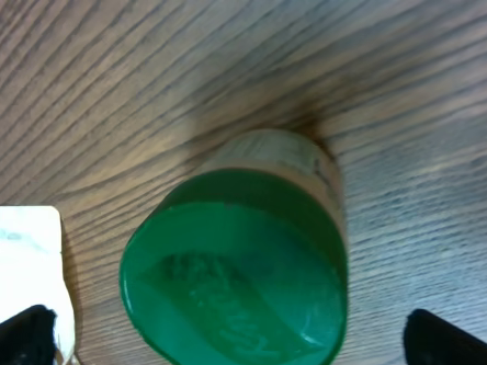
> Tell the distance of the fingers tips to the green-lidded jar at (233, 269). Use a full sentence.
Distance from the claw tips to the green-lidded jar at (233, 269) is estimated at 16 millimetres.
